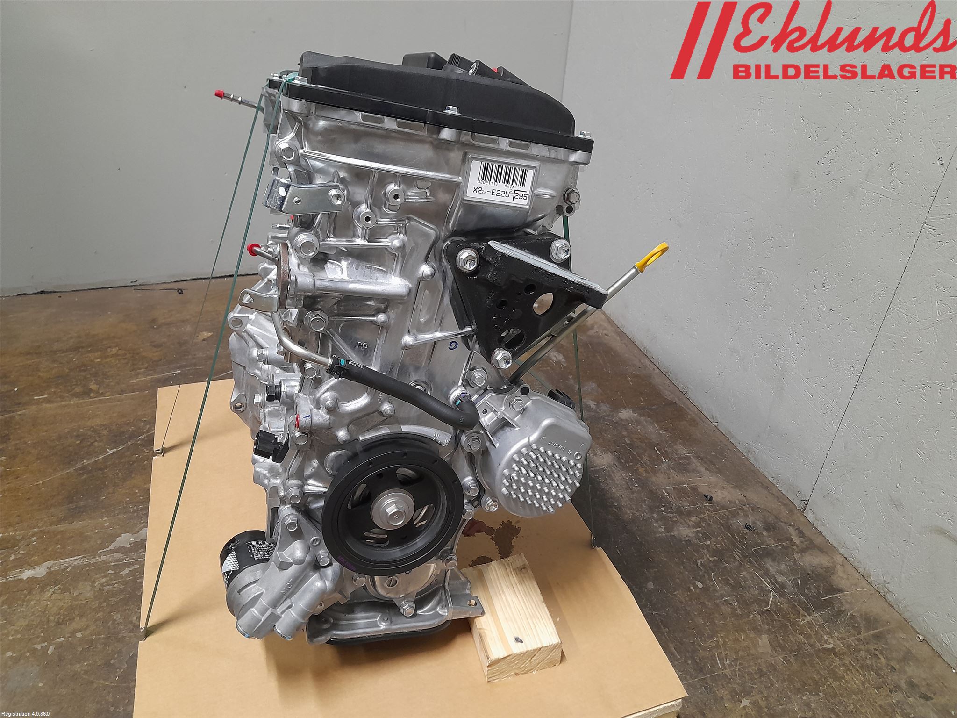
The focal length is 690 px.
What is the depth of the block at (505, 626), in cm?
86.4
